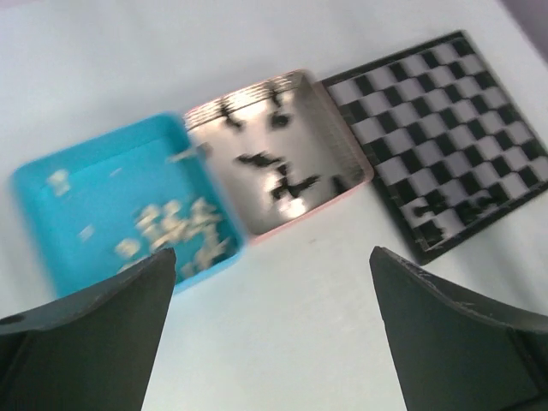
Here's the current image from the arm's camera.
Distance from the jaw tips to the blue tray @ (104, 193) along the approach axis? Answer: 0.183 m
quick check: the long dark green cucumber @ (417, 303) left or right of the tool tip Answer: not in the image
